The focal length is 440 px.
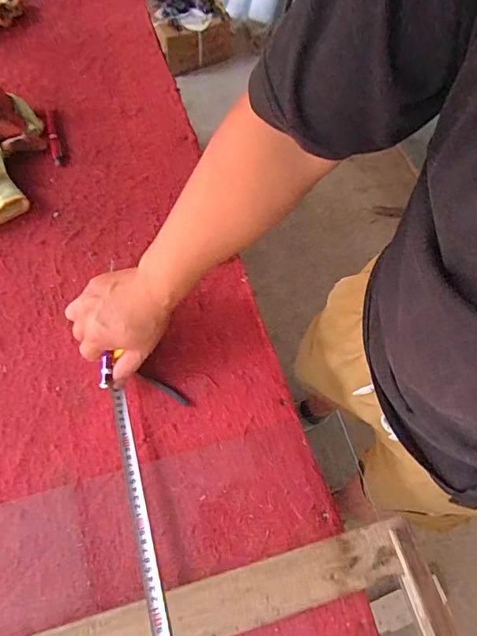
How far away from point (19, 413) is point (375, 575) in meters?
0.489

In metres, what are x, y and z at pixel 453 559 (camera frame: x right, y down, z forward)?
(0.652, 0.733, 1.287)

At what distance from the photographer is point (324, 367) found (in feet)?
2.413

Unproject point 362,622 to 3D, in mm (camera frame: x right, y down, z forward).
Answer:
(143, 354, 487)

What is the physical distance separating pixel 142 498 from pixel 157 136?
62.1 centimetres

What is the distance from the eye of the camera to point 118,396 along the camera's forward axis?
0.574 metres

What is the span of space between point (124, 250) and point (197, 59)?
85.81 inches

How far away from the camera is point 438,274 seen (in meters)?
0.293

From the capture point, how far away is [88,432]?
1.871 ft

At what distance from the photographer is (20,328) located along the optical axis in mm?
635

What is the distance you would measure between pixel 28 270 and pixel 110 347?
0.246 metres

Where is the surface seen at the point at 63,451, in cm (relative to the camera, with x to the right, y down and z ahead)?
(-22.6, 17.4, 55.9)

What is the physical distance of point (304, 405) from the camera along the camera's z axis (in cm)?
139.9

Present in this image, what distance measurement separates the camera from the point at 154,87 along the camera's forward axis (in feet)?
2.906

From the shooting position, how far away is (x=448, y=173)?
0.272 m

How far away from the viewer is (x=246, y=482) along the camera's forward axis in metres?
0.549

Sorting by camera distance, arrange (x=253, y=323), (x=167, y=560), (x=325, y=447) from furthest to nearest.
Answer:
(x=325, y=447)
(x=253, y=323)
(x=167, y=560)

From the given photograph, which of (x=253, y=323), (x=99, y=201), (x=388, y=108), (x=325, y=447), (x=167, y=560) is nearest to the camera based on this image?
(x=388, y=108)

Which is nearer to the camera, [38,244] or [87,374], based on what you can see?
[87,374]

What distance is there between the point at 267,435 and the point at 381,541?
18.5 cm

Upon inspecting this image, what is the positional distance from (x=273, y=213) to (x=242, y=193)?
0.121ft

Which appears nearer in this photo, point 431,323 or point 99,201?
point 431,323

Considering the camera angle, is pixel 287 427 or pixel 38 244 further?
pixel 38 244
